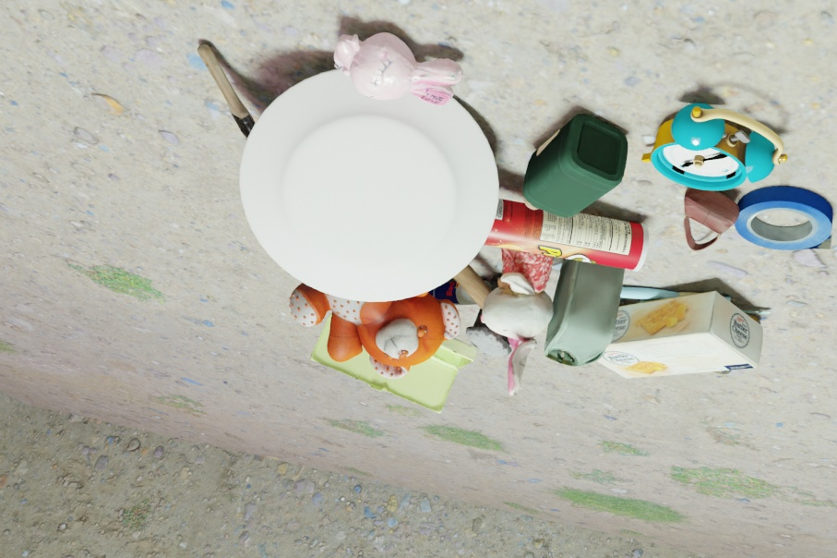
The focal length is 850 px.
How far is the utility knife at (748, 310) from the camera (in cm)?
104.0
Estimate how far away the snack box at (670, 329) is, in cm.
105.0
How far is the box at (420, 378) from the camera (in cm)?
109.1
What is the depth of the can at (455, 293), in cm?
114.8
